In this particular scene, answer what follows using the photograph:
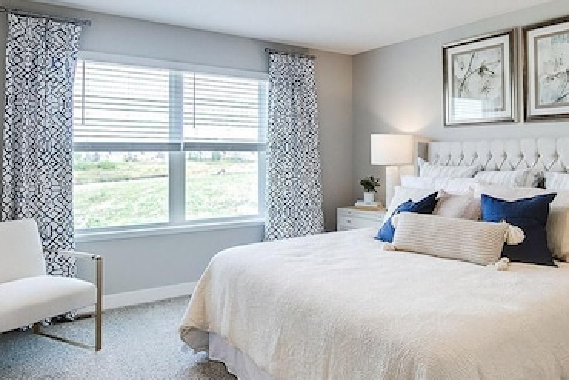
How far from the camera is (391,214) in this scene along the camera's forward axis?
333 centimetres

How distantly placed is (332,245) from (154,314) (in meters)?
1.82

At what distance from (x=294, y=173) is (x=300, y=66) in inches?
43.3

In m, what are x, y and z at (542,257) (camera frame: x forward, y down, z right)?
(2.36, 0.36, 1.36)

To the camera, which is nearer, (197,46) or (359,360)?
(359,360)

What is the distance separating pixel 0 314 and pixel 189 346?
1.03 metres

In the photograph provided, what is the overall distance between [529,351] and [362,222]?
2930 millimetres

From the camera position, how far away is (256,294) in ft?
8.17

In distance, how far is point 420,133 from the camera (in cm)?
449

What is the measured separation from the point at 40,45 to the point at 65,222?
1350 millimetres

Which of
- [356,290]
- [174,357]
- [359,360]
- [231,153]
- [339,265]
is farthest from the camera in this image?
[231,153]

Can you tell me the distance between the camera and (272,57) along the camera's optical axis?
480 cm

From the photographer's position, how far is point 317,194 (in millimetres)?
5078

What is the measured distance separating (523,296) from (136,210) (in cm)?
345

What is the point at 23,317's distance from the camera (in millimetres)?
3018

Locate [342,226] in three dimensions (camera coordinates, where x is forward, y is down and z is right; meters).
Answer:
(4.94, 0.38, 0.62)

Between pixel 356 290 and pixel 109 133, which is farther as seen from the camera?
pixel 109 133

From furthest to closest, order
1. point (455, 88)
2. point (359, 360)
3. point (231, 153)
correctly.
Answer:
point (231, 153) → point (455, 88) → point (359, 360)

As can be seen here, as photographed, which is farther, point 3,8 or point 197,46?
point 197,46

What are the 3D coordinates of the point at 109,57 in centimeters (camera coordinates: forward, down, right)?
(421, -110, -141)

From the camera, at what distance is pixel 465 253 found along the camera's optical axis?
247 centimetres

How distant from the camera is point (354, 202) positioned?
18.0 ft

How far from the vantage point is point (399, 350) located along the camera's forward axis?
1.61 m
